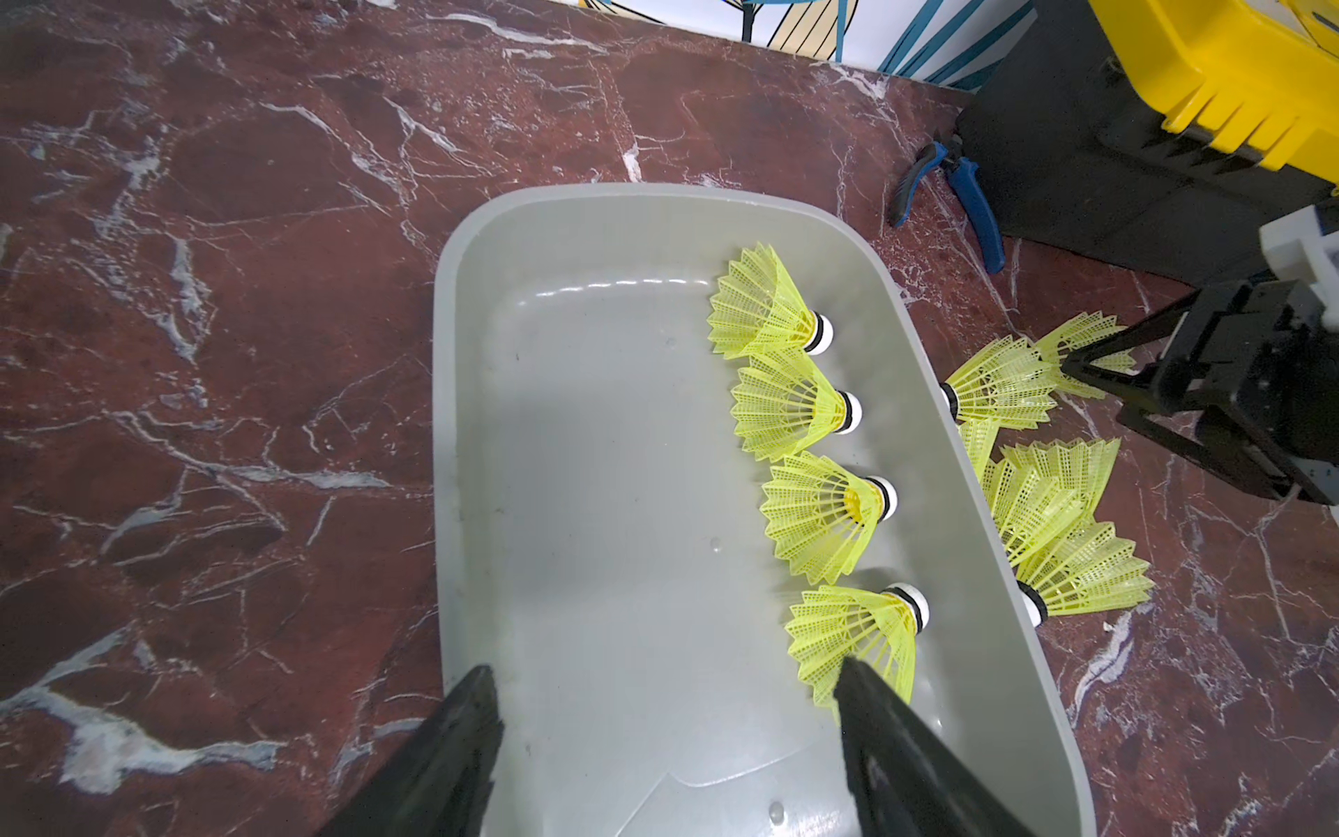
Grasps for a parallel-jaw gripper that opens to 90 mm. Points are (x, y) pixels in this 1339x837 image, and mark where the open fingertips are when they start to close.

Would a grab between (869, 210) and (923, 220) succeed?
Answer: Yes

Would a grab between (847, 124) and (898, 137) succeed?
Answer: No

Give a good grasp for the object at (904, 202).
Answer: [[884, 180], [931, 193]]

